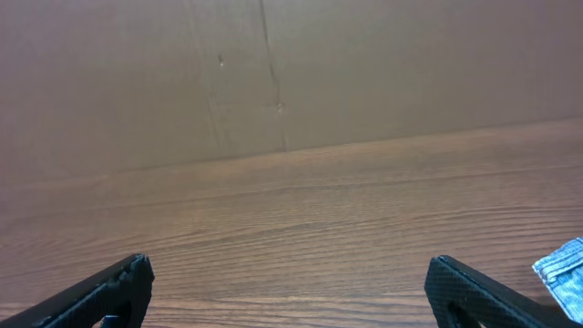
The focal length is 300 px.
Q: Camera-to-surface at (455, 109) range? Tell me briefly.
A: Roughly 57.7 cm.
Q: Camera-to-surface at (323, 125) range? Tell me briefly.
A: Roughly 61.9 cm.
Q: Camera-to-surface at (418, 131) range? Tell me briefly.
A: Roughly 60.3 cm.
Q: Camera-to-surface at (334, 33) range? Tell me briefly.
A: Roughly 54.5 cm.
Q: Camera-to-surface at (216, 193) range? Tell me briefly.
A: Roughly 53.4 cm.
